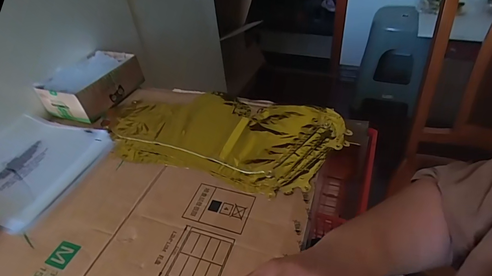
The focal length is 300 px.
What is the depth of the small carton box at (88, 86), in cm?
67.7
